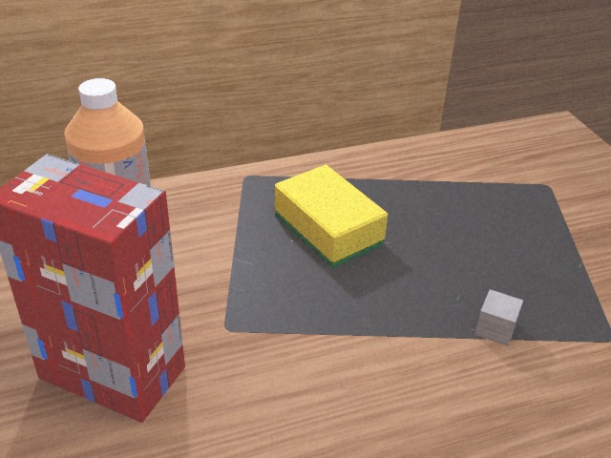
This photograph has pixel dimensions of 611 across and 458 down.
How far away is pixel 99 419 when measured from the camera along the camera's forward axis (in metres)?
0.526

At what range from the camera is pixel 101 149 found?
62.4 cm

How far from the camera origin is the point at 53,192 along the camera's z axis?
1.492ft

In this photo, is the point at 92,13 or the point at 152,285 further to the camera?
the point at 92,13

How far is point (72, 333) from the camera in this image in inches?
19.46

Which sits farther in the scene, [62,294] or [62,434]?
[62,434]

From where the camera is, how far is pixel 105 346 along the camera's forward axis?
1.594 ft

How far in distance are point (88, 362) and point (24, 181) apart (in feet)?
0.432

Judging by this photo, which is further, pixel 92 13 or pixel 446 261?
pixel 92 13

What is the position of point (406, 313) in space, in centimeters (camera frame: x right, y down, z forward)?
(8.4, 7.0, 61.7)

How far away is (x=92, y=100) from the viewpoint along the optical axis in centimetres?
61.5

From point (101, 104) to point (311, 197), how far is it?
20.0 cm

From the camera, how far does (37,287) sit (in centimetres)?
47.9

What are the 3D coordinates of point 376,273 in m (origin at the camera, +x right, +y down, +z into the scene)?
(0.063, 0.039, 0.655)

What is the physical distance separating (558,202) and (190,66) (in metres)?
0.533

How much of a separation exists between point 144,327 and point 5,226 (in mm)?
108

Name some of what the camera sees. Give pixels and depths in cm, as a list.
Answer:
- sponge (330, 215): 65.6 cm

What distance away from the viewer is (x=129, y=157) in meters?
0.641
